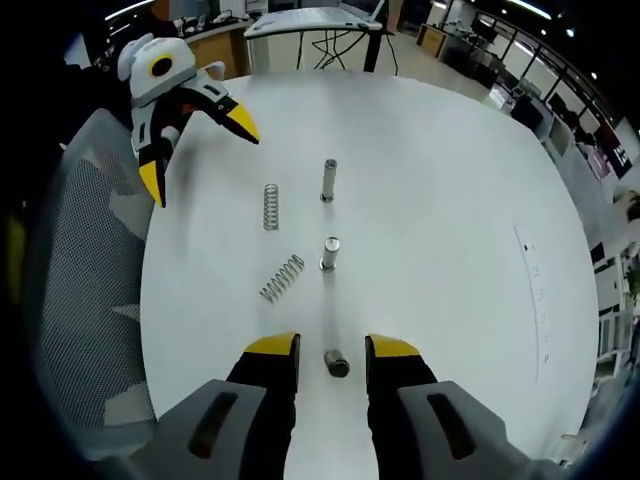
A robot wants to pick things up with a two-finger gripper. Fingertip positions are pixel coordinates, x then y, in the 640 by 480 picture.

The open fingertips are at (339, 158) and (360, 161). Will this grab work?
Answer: No

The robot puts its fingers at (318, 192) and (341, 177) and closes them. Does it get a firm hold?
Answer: Yes

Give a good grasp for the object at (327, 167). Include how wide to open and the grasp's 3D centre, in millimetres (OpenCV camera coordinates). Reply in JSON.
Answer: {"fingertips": [[317, 181], [340, 184]], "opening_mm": 24, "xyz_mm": [2, -64, 217]}

